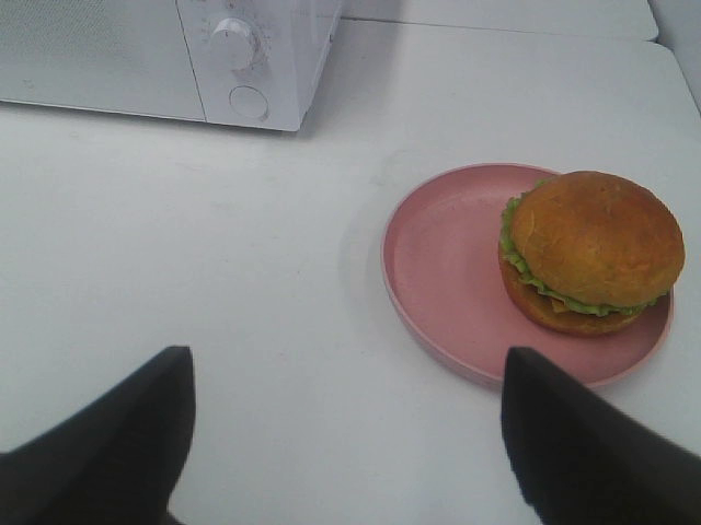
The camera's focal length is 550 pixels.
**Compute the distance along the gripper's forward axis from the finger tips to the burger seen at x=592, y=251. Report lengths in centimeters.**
20.7 centimeters ahead.

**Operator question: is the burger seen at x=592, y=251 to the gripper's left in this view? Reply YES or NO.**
NO

